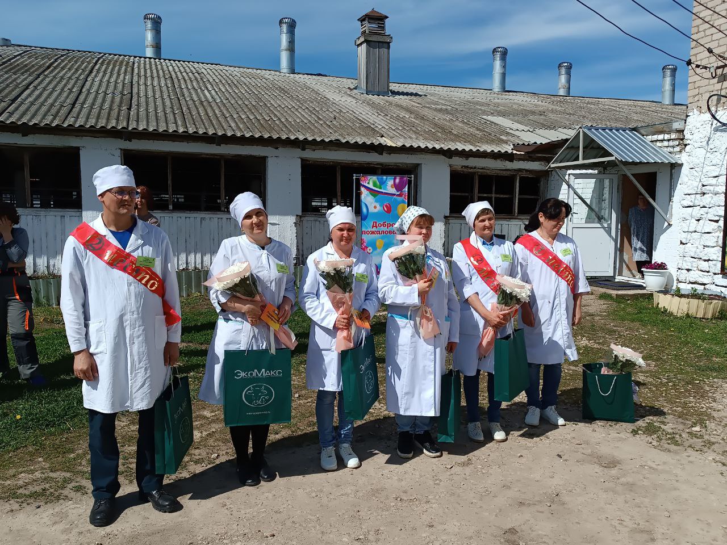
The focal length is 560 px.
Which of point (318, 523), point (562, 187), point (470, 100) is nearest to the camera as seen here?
point (318, 523)

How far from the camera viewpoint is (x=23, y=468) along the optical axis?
3.82m

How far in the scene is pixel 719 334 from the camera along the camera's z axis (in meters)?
7.86

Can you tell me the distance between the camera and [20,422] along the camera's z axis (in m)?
4.54

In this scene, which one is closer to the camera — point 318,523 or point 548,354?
point 318,523

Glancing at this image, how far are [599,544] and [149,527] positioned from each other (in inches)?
94.6

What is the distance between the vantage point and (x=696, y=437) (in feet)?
14.3

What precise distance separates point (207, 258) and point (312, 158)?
2.99 metres

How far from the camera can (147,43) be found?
63.2 feet

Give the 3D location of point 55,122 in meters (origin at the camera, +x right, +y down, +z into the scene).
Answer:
(-5.36, -2.61, 9.84)

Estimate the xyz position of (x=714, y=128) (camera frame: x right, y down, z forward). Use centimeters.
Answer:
(604, -248, 970)

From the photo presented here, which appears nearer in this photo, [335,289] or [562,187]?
[335,289]

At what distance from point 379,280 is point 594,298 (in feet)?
26.5

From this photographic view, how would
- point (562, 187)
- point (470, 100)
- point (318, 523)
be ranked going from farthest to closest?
point (470, 100) > point (562, 187) > point (318, 523)

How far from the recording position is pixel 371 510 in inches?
129

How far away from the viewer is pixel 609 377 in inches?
179

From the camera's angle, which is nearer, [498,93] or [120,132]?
[120,132]

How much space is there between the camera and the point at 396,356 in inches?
155

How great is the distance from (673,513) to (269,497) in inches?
92.5

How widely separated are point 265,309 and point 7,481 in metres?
2.01

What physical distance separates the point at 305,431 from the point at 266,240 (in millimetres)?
1724

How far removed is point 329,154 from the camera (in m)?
11.9

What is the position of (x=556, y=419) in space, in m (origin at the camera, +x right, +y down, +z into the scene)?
(1.58, 1.21, 4.62)
